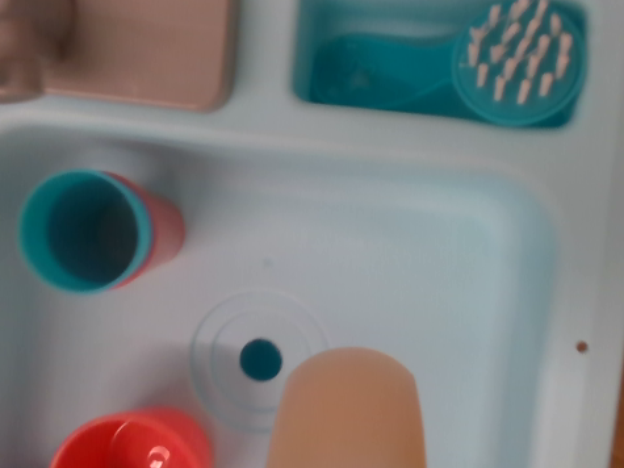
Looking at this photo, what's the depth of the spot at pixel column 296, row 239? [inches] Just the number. 12.9
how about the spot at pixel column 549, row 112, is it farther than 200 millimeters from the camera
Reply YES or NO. YES
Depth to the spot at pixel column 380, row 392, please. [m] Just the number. 0.151
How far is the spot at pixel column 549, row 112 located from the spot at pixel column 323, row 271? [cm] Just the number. 11.7
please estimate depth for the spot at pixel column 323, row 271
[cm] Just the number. 32.6
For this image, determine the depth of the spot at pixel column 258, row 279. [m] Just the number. 0.329
